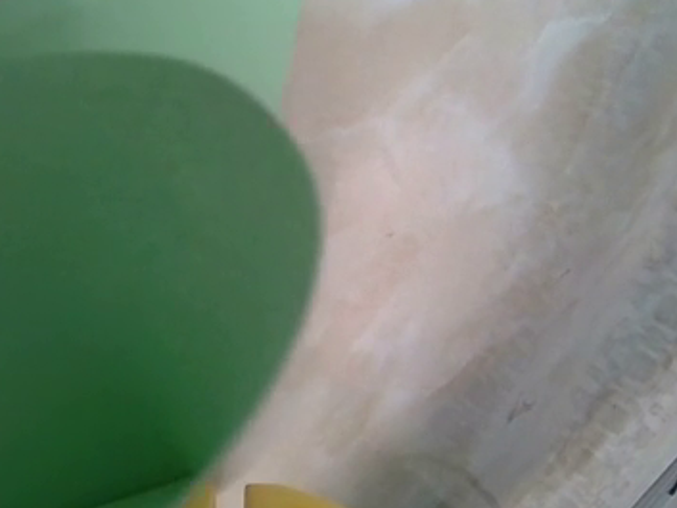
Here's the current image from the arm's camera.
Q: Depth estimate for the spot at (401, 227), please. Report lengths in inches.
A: approximately 4.0 in
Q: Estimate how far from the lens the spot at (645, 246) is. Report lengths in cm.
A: approximately 20.5 cm
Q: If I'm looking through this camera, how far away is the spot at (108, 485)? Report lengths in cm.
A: approximately 7.6 cm
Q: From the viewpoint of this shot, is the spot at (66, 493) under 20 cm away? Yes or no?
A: yes
